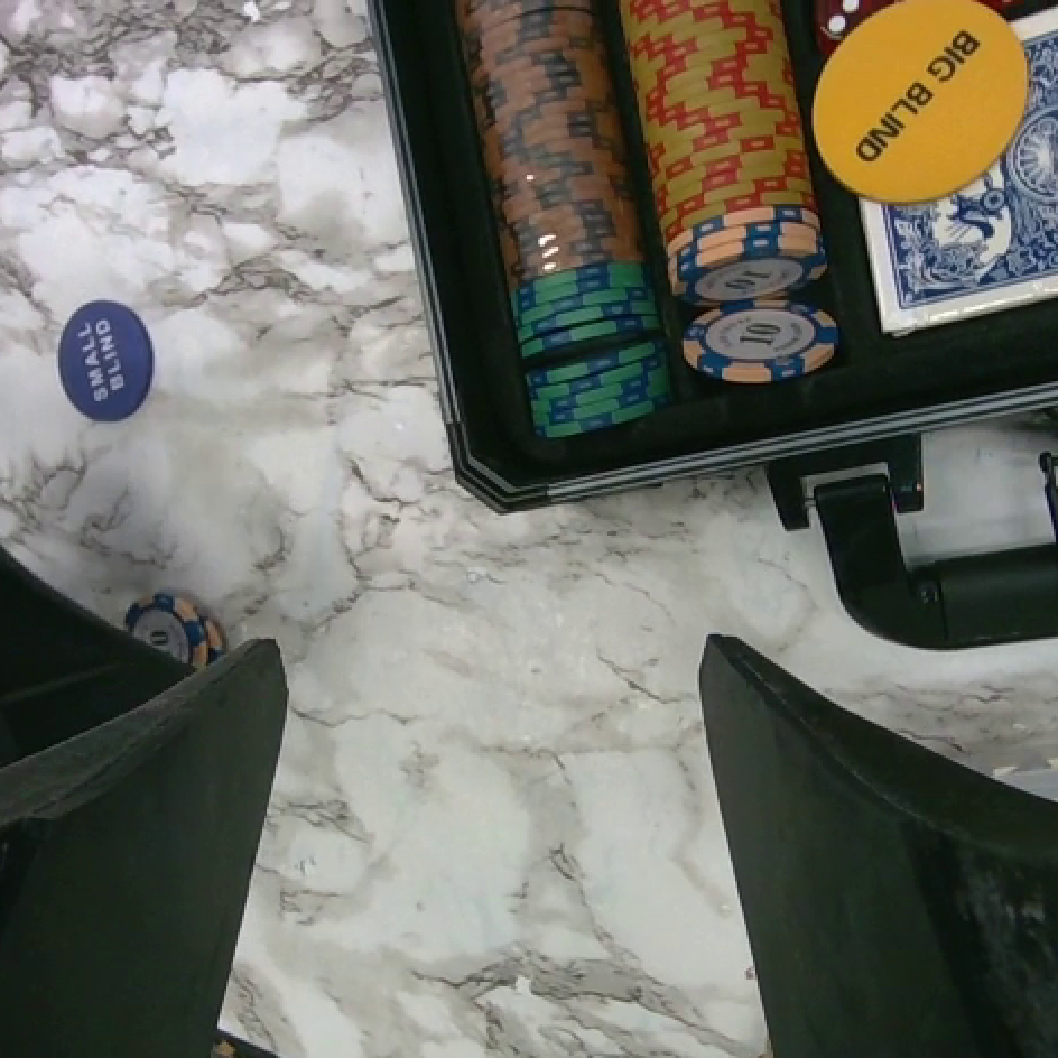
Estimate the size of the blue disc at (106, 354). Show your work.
Actual span ≈ 4.7 cm
Edge pixels: (106, 301), (106, 420)
Span in pixels = 420 - 301 = 119 px
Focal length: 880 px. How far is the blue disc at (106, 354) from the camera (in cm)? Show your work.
Depth = focal length × actual span / span in pixels = 880 × 4.7 / 119 = 34.8 cm
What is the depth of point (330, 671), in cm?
32.7
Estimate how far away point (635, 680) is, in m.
0.283
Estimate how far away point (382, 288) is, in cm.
30.2
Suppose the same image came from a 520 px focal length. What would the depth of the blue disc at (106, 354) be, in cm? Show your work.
Depth = focal length × actual span / span in pixels = 520 × 4.7 / 119 = 20.5 cm
